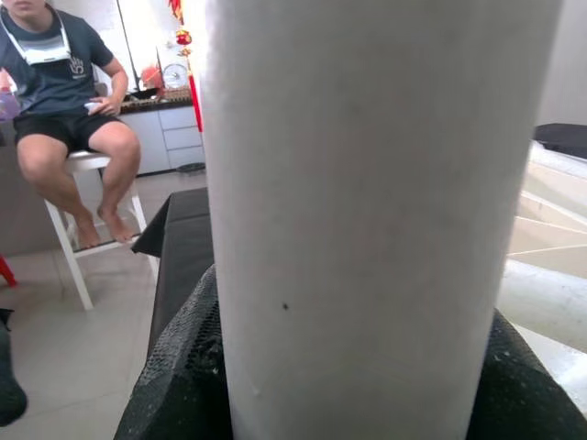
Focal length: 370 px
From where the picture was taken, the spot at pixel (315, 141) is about 48 mm away.
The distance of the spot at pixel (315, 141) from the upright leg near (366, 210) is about 11 mm.
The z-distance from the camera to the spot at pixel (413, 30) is 42 mm.
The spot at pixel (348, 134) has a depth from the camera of 47 mm.
